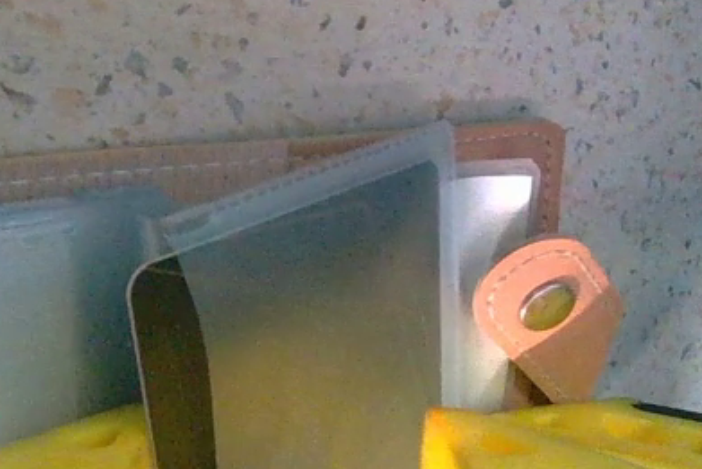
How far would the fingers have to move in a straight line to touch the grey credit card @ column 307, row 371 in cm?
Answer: It's 1.0 centimetres.
